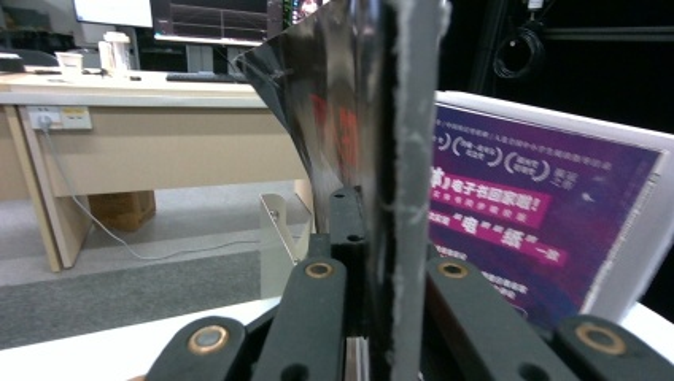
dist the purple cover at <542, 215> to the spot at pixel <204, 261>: 1.566 meters
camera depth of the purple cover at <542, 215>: 0.220 meters
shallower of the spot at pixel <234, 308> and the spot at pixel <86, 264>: the spot at pixel <234, 308>
